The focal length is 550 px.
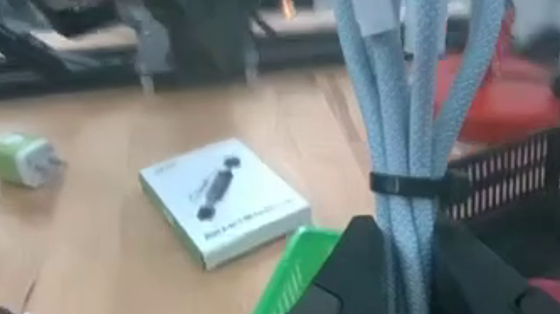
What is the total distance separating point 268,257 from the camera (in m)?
0.376

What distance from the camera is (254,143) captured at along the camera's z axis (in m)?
0.504

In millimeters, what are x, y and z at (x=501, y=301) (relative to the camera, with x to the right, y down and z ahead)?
(29, 19, 67)

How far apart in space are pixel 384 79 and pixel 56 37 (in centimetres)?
61.4

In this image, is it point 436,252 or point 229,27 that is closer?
point 436,252

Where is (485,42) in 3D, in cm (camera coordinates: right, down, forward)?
(3.6, -2.0, 9.1)

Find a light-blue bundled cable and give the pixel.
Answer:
[409, 10]

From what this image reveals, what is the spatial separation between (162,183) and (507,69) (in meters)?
0.344

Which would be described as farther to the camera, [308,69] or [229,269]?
[308,69]

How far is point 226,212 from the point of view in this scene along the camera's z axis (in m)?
0.395

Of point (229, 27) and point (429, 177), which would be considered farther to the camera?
point (229, 27)

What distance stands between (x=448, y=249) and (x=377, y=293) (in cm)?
2.0

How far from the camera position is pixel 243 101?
57.6cm

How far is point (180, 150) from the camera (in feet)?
1.639

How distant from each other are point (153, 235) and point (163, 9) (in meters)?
0.164

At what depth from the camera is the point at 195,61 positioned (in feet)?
1.997

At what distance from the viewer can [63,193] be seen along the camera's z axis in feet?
1.498

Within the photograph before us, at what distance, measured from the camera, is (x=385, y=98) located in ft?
0.310
